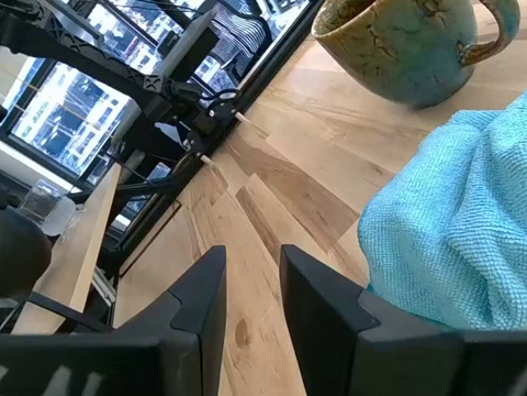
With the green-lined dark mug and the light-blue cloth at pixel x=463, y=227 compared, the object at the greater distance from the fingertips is the green-lined dark mug.
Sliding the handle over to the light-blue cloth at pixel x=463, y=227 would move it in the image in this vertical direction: down.
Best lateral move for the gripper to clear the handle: left.
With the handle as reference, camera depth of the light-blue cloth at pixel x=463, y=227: closer.
